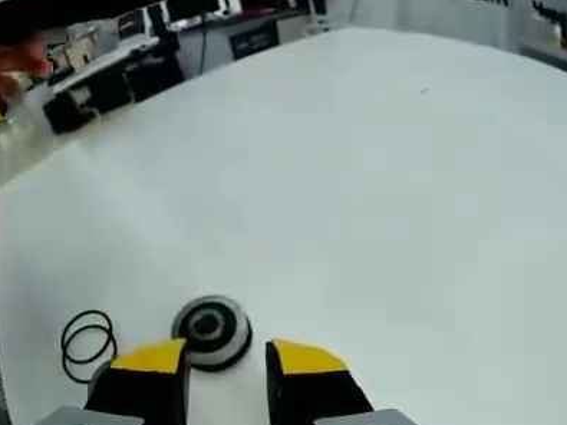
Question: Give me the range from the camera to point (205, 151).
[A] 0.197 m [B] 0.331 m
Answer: B

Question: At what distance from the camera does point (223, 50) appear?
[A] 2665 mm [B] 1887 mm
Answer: B

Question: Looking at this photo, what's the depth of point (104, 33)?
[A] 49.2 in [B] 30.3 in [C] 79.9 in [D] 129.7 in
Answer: D

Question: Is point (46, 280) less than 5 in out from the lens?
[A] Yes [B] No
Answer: B

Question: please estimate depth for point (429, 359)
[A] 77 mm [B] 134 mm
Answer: B

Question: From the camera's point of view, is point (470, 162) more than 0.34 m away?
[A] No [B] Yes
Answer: A

